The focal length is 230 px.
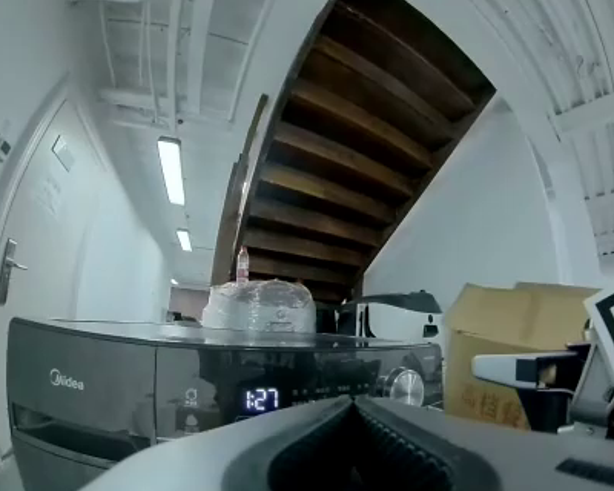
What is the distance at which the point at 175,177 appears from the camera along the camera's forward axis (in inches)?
91.02

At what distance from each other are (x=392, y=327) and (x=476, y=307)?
0.580 meters

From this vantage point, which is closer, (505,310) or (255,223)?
(505,310)

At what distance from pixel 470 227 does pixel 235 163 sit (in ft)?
7.033

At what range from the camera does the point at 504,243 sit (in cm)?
111.6

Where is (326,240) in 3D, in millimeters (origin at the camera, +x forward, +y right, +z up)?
(2091, 170, 51)

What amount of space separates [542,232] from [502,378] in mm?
1399

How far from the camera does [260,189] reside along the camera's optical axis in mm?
1683

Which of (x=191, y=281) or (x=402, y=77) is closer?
(x=402, y=77)

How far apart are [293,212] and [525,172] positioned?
1625mm

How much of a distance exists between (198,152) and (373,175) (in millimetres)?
1759

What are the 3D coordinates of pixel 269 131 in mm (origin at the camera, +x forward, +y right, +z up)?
(1335, -229, 668)

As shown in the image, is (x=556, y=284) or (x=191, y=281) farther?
(x=191, y=281)

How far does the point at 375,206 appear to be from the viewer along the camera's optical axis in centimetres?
185.4

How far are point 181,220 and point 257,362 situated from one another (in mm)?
4115

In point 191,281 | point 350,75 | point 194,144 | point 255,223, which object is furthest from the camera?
point 191,281

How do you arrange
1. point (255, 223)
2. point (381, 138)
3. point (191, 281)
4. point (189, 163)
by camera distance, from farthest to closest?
point (191, 281)
point (189, 163)
point (255, 223)
point (381, 138)

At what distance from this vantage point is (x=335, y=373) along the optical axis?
22.9 cm

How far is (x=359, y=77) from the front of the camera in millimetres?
1212

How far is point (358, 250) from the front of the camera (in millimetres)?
2233

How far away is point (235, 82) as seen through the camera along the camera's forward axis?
1.492m

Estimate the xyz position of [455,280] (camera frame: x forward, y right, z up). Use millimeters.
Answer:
(1390, 1024, -217)

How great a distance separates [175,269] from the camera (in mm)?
4504
